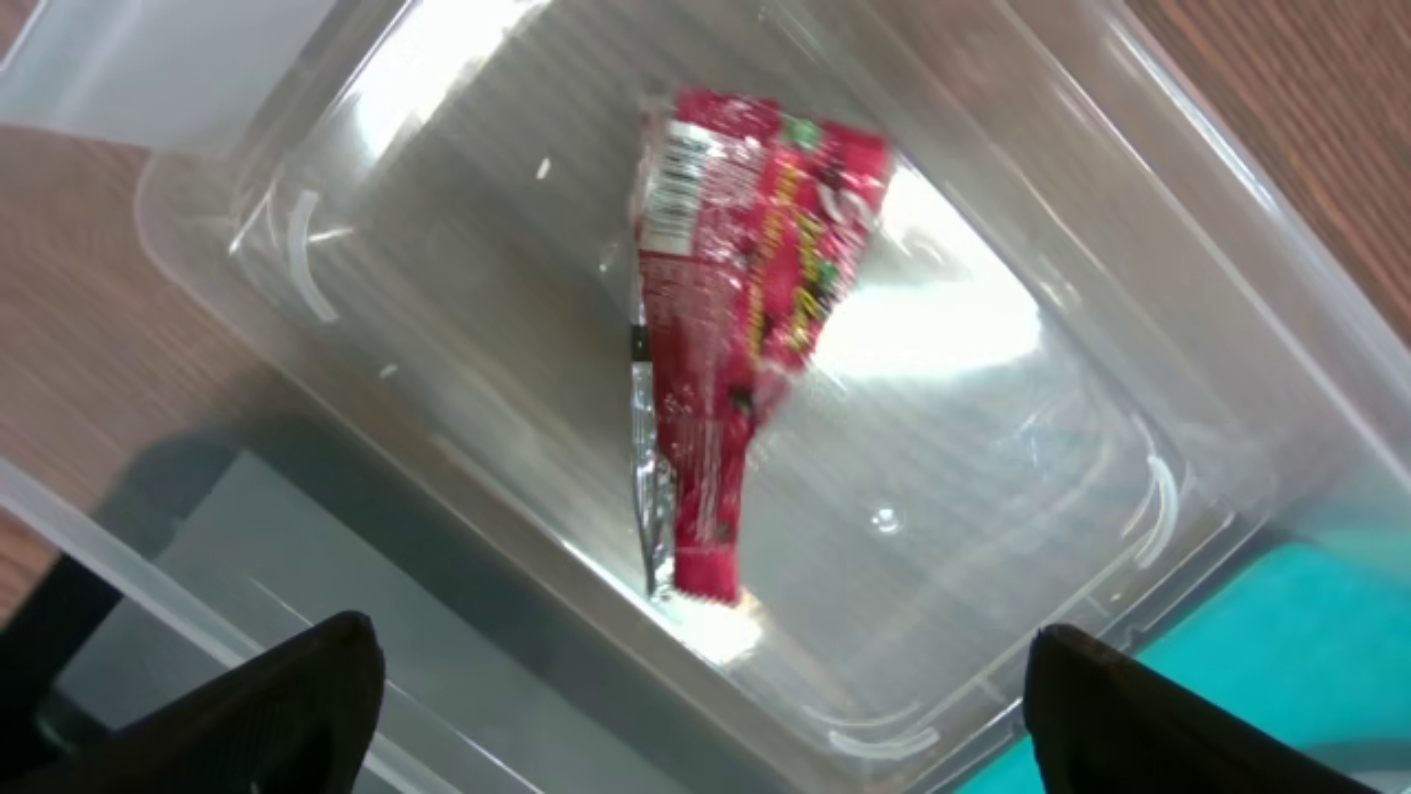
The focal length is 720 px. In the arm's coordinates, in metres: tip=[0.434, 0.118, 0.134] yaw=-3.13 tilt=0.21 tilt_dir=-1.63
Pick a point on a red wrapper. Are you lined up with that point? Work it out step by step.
Red wrapper: at (766, 179)
Where the gripper would land: (698, 433)
Error right in the picture ≈ 0.017 m
Error up in the picture ≈ 0.066 m
Picture right, in the arm's axes = (cos(yaw), sin(yaw)) = (cos(-3.13), sin(-3.13)) = (-1.000, -0.012)
Picture up, in the arm's axes = (-sin(yaw), cos(yaw)) = (0.012, -1.000)
Move = error right * picture right + error up * picture up = 0.017 * (-1.000, -0.012) + 0.066 * (0.012, -1.000) = (-0.016, -0.066) m
New position = tip + move = (0.434, 0.118) + (-0.016, -0.066) = (0.418, 0.052) m
Distance to move = sqrt((-0.016)^2 + (-0.066)^2) = 0.068 m
Lined up (within 0.02 m)? 0.068 >= 0.02, so no
